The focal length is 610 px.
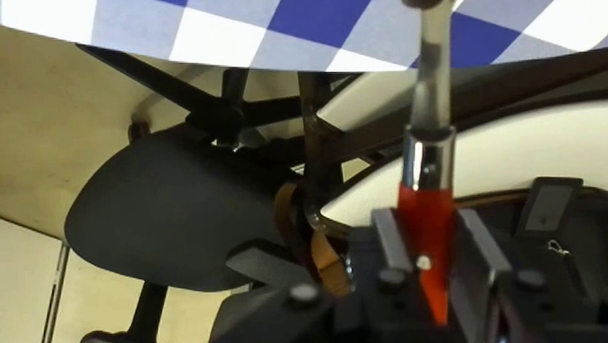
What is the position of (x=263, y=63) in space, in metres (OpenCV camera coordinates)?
(-0.022, -0.060, 0.338)

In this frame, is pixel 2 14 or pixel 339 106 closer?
pixel 2 14

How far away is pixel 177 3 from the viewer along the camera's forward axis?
0.30 metres

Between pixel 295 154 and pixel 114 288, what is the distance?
1.93 m

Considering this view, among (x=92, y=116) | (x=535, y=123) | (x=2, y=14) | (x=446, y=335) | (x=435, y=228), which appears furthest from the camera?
(x=92, y=116)

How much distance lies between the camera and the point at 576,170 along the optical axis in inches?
33.00

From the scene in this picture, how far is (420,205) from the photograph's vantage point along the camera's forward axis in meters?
0.16

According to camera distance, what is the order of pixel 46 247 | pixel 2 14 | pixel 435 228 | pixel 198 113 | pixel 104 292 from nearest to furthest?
pixel 435 228
pixel 2 14
pixel 198 113
pixel 46 247
pixel 104 292

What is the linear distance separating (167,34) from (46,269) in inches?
93.24

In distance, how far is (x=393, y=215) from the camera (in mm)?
163

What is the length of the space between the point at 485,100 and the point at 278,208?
13.92 inches

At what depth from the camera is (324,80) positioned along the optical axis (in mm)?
941

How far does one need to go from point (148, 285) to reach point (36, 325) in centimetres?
112.5

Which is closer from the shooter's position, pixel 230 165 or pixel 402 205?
pixel 402 205

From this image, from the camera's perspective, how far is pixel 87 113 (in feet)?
5.75

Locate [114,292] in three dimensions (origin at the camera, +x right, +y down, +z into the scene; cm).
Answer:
(-85.2, 54.7, 274.1)

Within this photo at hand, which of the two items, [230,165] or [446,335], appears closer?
[446,335]

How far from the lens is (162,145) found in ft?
3.25

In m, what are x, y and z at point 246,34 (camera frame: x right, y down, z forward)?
(-0.030, -0.071, 0.318)

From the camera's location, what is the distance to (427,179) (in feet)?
0.52

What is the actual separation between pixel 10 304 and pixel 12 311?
0.095ft

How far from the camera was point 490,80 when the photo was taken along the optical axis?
761 millimetres

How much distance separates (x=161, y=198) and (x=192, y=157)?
0.458 ft
